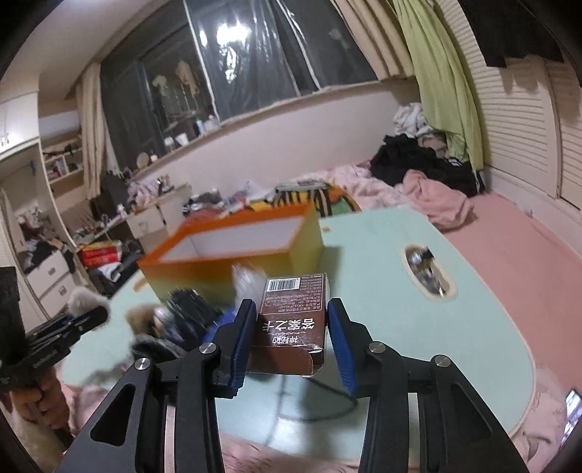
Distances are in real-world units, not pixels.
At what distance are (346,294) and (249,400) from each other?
133 millimetres

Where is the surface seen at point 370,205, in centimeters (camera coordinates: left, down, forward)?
(-24.8, -11.2, 66.6)

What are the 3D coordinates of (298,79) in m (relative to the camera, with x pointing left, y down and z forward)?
(-0.053, -1.085, 1.235)

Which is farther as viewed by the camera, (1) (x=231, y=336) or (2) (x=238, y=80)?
(2) (x=238, y=80)

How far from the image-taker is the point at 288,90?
4.176ft

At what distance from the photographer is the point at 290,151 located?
143.8 cm

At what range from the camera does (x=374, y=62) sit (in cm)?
85.9

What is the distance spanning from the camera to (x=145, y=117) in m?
1.260

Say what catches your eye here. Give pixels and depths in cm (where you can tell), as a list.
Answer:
- brown carton (293, 322): 10.2 cm
- pink bed (527, 247)

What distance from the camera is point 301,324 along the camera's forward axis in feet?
0.329

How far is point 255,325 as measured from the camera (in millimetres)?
100

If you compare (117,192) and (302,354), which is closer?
(302,354)

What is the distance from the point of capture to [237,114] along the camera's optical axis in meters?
1.324

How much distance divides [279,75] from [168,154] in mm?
947

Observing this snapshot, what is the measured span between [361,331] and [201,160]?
1594mm

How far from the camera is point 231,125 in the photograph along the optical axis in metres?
1.340

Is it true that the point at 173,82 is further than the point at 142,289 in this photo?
Yes

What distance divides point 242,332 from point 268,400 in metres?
0.097
